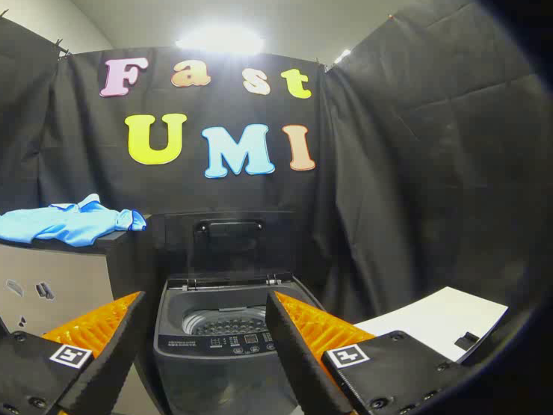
Question: Is the drum at (225,324) more remote from the camera than the washing machine at (217,362)? (Y/N)
Answer: Y

Question: Which is the more faraway one, the surface at (325,220) or the beige cabinet at (48,286)?
Answer: The farther one is the surface at (325,220).

Question: Let me know the depth of the blue garment at (60,223).
Answer: The blue garment at (60,223) sits about 0.288 m away.

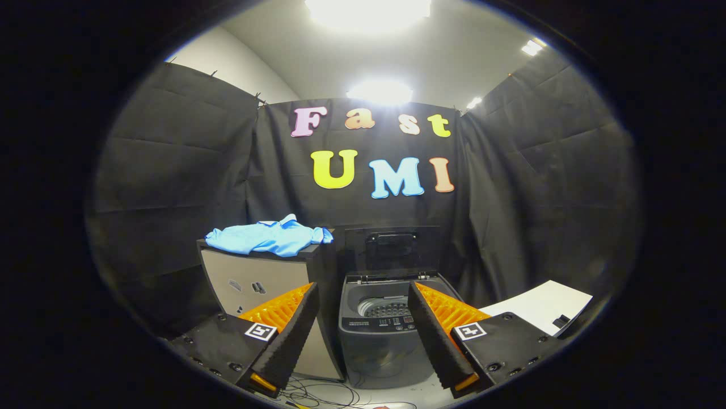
Question: Is the control panel at (391,324) more remote from the camera than the surface at (316,165)? (Y/N)
Answer: N

Question: Which is the more faraway one, the surface at (295,219) or the surface at (436,209)?
Answer: The farther one is the surface at (436,209).

Question: Let me know the depth of the surface at (336,100).
Answer: The surface at (336,100) sits about 1.321 m away.

